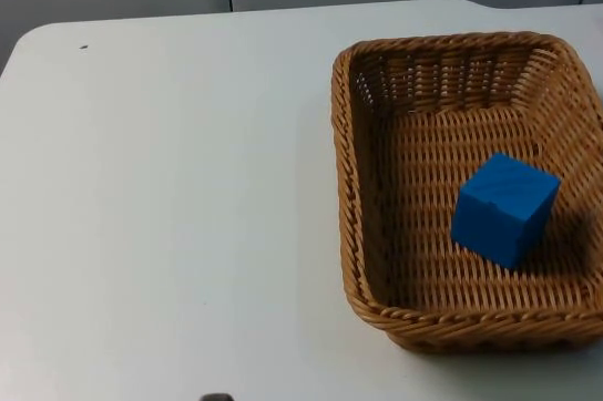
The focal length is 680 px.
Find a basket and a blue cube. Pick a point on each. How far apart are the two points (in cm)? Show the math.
Basket: at (353, 199), depth ~ 47.5 cm
Blue cube: at (504, 209), depth ~ 45.9 cm
Difference in the image plane ~ 10.0 cm
Depth difference = 47.5 - 45.9 = 1.6 cm
Distance = sqrt(difference in the image plane**2 + depth difference**2) = sqrt(10.0**2 + 1.6**2) = 10.1 cm
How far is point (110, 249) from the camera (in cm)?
55.7
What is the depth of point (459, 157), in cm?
57.8
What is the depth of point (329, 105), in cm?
65.8
